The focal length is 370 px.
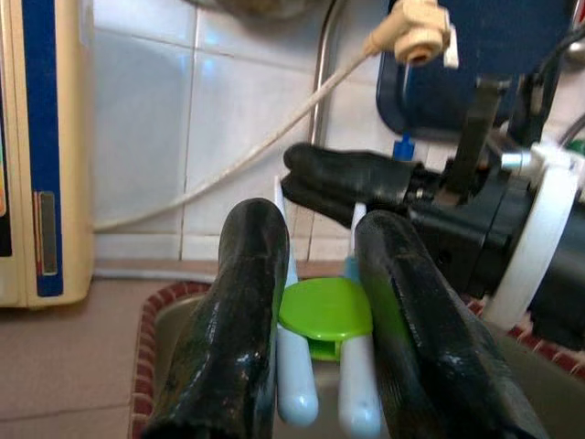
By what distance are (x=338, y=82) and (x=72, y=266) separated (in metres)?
0.33

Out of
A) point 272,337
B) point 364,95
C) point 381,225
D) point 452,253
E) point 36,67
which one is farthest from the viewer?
point 364,95

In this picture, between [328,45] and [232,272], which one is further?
[328,45]

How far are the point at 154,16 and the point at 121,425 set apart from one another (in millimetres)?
426

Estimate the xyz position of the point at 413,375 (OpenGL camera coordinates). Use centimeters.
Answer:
(2.0, -2.6, -6.0)

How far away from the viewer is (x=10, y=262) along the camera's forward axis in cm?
29.0

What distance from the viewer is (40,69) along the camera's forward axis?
10.67 inches

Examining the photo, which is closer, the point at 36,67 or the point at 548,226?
the point at 548,226

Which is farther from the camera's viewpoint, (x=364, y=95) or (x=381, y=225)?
(x=364, y=95)

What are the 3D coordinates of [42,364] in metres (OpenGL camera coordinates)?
(-0.188, -0.109, -0.274)

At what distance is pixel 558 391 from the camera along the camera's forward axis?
388 mm

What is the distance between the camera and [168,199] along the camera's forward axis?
48.5 centimetres

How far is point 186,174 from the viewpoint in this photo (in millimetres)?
487

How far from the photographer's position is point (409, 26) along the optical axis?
1.096 ft

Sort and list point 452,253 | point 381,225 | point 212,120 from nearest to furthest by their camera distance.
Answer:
point 381,225
point 452,253
point 212,120

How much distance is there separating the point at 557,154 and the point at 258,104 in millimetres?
406

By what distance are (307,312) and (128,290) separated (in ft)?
1.23

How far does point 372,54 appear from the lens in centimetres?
38.0

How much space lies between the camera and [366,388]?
68 mm

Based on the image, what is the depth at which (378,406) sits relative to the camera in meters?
0.07

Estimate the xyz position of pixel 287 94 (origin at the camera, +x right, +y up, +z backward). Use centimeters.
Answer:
(-1.0, 17.2, -51.2)

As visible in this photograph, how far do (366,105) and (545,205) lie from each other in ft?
1.53

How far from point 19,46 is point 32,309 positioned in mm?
223
